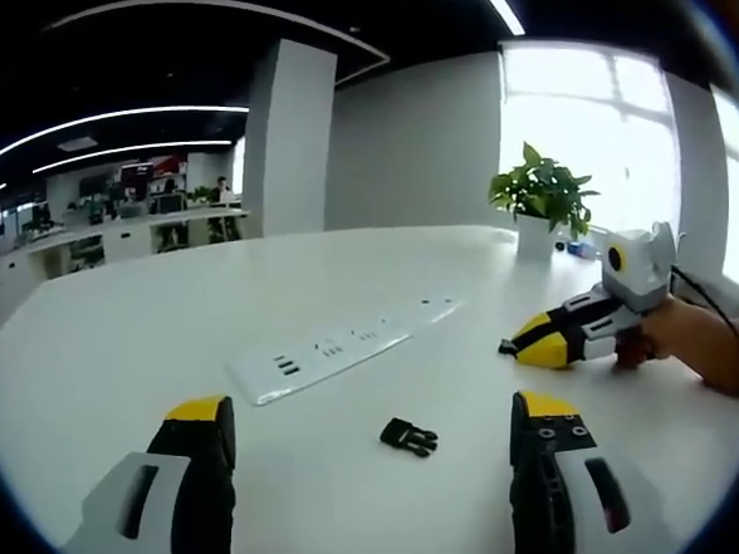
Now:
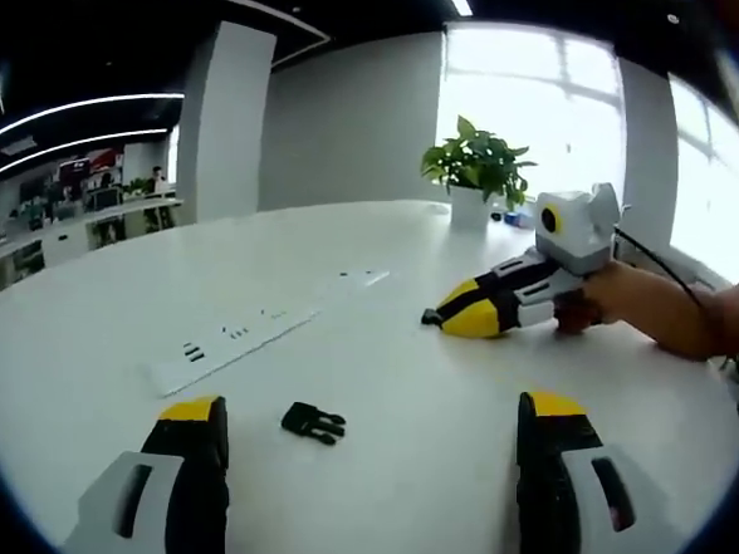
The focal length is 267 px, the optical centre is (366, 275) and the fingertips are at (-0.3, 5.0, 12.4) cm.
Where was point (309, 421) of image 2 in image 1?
[406, 435]
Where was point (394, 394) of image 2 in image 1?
[477, 415]
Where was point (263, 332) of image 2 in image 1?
[356, 351]
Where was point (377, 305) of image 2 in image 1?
[457, 333]
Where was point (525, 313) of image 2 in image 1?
[591, 347]
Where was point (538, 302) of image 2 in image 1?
[602, 337]
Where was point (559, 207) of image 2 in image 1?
[624, 247]
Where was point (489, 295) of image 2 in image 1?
[560, 329]
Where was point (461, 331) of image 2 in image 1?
[533, 360]
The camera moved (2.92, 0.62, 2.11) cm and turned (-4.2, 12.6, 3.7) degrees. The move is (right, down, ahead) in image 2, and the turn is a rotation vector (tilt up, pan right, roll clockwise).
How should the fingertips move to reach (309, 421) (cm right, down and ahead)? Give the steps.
Same point in image 1: (406, 435)
Lens distortion: too large to triangulate
Depth ≈ 13.0 cm
Right of the camera ≈ -3.2 cm
Down from the camera ≈ 8.1 cm
From the fingertips = (right, down, depth) − fingertips = (-3.2, 8.1, 13.0) − (-0.3, 5.0, 12.4) = (-2.9, 3.1, 0.6) cm
Would the fingertips close on that exact spot? no
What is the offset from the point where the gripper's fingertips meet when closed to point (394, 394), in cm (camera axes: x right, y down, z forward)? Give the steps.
Same point in image 1: (477, 415)
Lens distortion: too large to triangulate
Depth ≈ 16.0 cm
Right of the camera ≈ 1.8 cm
Down from the camera ≈ 7.7 cm
From the fingertips = (right, down, depth) − fingertips = (1.8, 7.7, 16.0) − (-0.3, 5.0, 12.4) = (2.1, 2.7, 3.6) cm
Would the fingertips close on that exact spot? no
